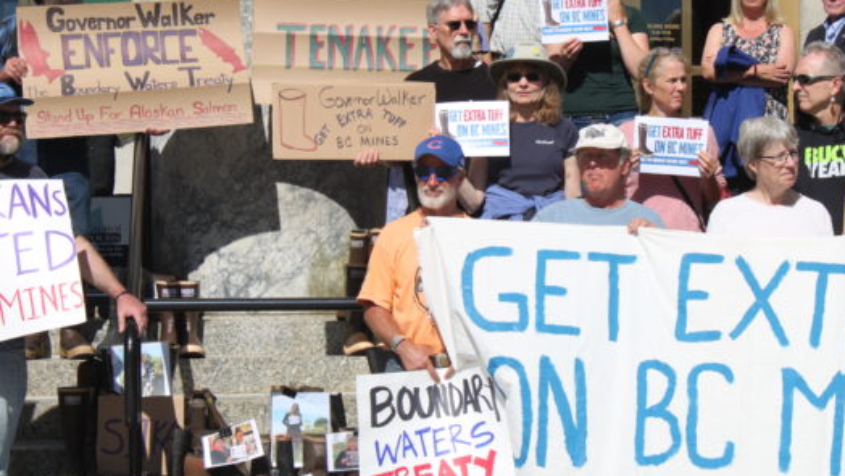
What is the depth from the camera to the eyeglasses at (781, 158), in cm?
750.8
